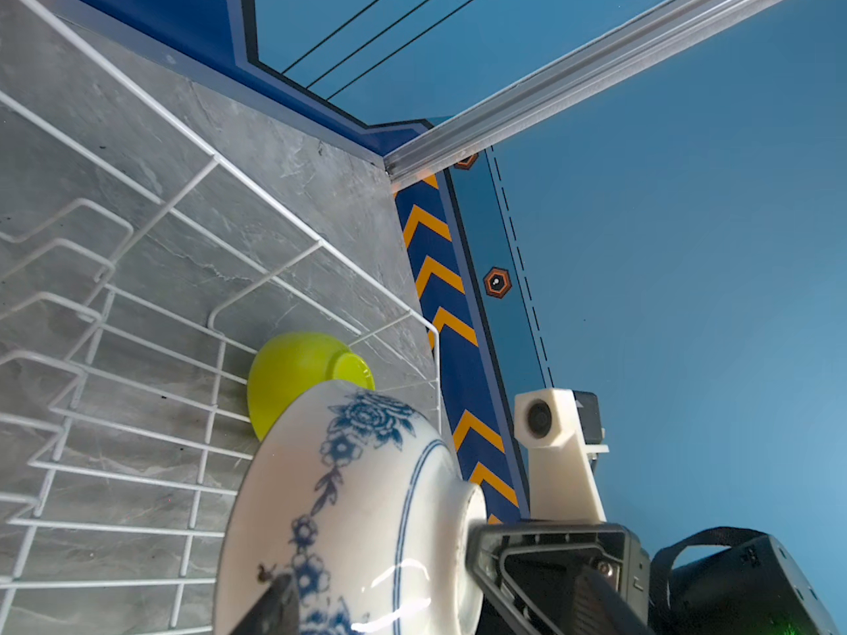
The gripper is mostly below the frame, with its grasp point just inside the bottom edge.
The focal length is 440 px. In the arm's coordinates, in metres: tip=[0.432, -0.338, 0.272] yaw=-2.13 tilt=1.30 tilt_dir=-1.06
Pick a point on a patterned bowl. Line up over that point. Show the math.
Patterned bowl: pixel (358, 508)
Spot straight below the gripper: (225, 610)
Offset right in the picture ≈ 0.010 m
Offset up in the picture ≈ 0.023 m
Picture right, in the arm's axes = (cos(yaw), sin(yaw)) = (cos(-2.13), sin(-2.13)) = (-0.531, -0.848)
Picture up, in the arm's axes = (-sin(yaw), cos(yaw)) = (0.848, -0.531)
Move = offset right × picture right + offset up × picture up = 0.010 × (-0.531, -0.848) + 0.023 × (0.848, -0.531) = (0.014, -0.021) m
Target = tip + move = (0.432, -0.338) + (0.014, -0.021) = (0.446, -0.359) m
Distance to move = √(0.014² + (-0.021)²) = 0.025 m
Lined up before the move (within 0.02 m)? 0.025 ≥ 0.02, so no
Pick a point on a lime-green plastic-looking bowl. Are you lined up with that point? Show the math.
Lime-green plastic-looking bowl: pixel (301, 360)
Spot straight below the gripper: (225, 610)
Offset right in the picture ≈ 0.115 m
Offset up in the picture ≈ 0.164 m
Picture right, in the arm's axes = (cos(yaw), sin(yaw)) = (cos(-2.13), sin(-2.13)) = (-0.531, -0.848)
Picture up, in the arm's axes = (-sin(yaw), cos(yaw)) = (0.848, -0.531)
Move = offset right × picture right + offset up × picture up = 0.115 × (-0.531, -0.848) + 0.164 × (0.848, -0.531) = (0.078, -0.185) m
Target = tip + move = (0.432, -0.338) + (0.078, -0.185) = (0.510, -0.523) m
Distance to move = √(0.078² + (-0.185)²) = 0.201 m
Lined up (within 0.02 m)? 0.201 ≥ 0.02, so no
